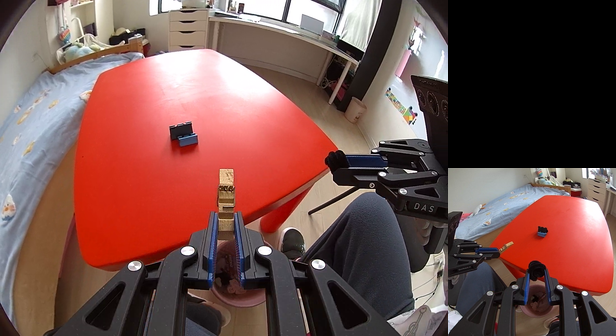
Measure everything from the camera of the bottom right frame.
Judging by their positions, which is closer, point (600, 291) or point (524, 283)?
point (524, 283)

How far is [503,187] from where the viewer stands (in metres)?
1.245

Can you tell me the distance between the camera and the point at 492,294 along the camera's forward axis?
0.219 feet

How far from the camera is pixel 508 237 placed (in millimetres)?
365

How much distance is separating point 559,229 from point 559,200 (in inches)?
15.40

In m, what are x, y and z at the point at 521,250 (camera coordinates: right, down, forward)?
(-0.038, -0.004, 0.301)

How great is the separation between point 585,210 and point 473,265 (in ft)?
1.935

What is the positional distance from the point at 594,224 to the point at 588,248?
171 millimetres

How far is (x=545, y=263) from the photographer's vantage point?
0.248 metres

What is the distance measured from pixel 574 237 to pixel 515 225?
0.965 ft

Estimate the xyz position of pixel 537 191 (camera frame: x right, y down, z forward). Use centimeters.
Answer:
(7.0, -96.9, 105.7)

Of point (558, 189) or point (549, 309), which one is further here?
point (558, 189)

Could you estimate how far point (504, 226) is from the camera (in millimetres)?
729

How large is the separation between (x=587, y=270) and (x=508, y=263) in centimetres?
27.2

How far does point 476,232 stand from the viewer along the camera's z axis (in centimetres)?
63.7

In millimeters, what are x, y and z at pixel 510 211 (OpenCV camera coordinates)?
(-207, -379, 688)

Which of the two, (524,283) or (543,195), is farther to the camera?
(543,195)

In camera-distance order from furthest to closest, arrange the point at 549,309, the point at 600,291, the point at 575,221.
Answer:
the point at 549,309 → the point at 575,221 → the point at 600,291

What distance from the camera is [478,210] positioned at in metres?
1.208

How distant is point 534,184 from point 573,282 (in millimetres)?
1793

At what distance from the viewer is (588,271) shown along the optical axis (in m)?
0.196

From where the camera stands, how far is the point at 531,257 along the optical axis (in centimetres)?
27.4

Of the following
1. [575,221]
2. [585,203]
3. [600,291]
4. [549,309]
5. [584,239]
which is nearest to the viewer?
[600,291]
